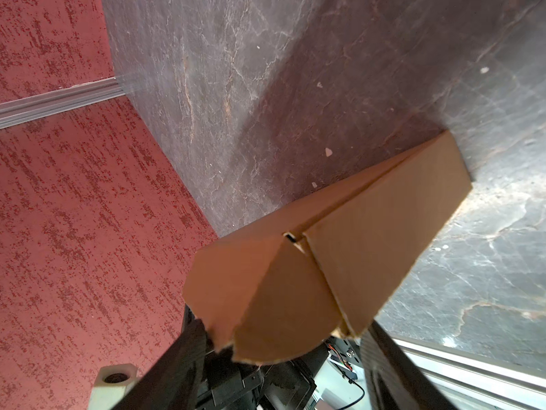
depth order point column 89, row 188 vs point column 293, row 240 - farther	point column 89, row 188
depth of point column 36, row 331	523 mm
estimated 3D distance, point column 36, row 331 to point column 293, row 240	723 mm
nearest to cam (point column 392, row 95|point column 300, row 181)	point column 392, row 95
depth at point column 305, row 281	80 mm
camera depth of point column 171, row 327	632 mm
